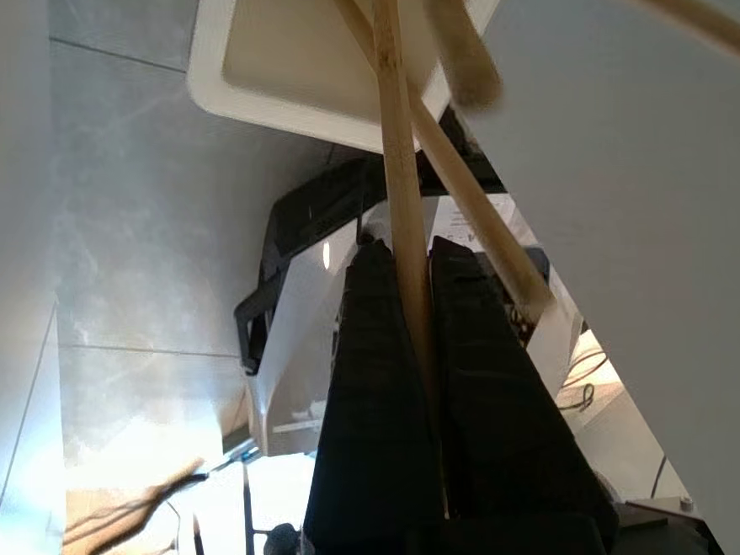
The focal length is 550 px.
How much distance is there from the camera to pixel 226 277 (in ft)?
3.207

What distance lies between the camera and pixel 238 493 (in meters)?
1.487

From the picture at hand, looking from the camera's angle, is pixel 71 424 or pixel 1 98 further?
pixel 71 424

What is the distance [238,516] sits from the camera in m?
1.538

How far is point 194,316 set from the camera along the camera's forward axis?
40.66 inches

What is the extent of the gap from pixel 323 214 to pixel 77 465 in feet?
3.456

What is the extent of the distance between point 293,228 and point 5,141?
1.077 feet

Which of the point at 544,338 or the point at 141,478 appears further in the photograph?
the point at 141,478

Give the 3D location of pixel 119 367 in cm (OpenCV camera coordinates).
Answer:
(-50.5, 18.1, 109.6)

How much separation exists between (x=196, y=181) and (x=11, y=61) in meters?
0.346

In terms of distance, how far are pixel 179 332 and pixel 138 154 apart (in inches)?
15.85

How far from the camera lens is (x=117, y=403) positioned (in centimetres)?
117.9

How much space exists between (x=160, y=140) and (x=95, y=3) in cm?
19.7

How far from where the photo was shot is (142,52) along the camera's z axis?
25.21 inches

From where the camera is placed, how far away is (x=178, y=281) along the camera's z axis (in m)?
0.963

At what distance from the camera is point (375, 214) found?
65.1 cm

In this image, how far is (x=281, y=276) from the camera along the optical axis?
0.718 metres

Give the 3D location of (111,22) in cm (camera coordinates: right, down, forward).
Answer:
(-28.9, -28.4, 61.1)

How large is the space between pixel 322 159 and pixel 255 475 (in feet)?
3.118

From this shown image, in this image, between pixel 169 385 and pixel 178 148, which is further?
pixel 169 385

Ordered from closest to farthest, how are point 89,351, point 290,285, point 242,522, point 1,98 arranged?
point 1,98, point 290,285, point 89,351, point 242,522

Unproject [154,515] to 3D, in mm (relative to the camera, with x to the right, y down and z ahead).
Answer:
(-632, 695, 1580)

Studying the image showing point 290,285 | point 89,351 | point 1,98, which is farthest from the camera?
point 89,351
